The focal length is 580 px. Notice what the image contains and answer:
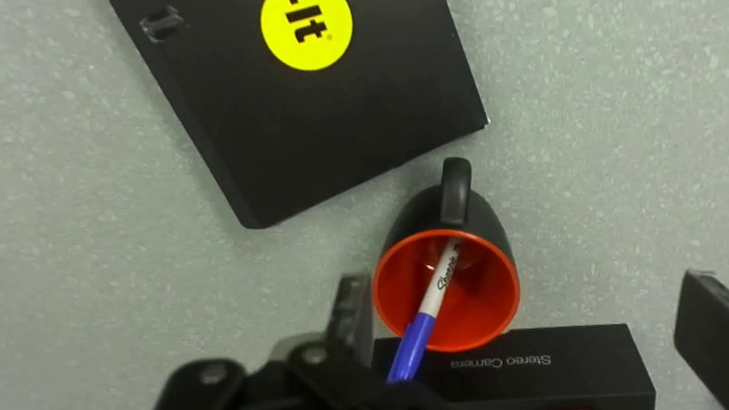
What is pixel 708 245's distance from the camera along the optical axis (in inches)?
15.68

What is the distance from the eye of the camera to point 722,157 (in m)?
0.369

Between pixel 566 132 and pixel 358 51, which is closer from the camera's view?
pixel 358 51

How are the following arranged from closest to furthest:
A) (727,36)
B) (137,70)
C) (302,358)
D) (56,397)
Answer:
1. (302,358)
2. (727,36)
3. (137,70)
4. (56,397)

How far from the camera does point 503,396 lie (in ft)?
1.286

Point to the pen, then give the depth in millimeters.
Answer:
[415,339], 350 millimeters

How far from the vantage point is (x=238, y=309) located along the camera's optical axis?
489 millimetres

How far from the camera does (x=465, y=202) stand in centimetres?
33.8

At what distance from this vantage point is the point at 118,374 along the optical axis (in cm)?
54.3

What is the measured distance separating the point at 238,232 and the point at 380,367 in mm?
151

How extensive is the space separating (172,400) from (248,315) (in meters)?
0.396

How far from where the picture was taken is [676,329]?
15.1cm

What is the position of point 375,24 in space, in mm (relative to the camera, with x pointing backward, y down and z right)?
(-336, -103, 7)

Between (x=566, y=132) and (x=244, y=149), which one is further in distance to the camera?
(x=566, y=132)

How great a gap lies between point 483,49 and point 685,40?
0.122 m

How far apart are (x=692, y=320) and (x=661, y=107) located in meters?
0.260

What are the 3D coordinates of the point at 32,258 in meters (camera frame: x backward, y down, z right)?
(-0.495, 0.044, -0.269)

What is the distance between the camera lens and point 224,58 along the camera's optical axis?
33.5 centimetres
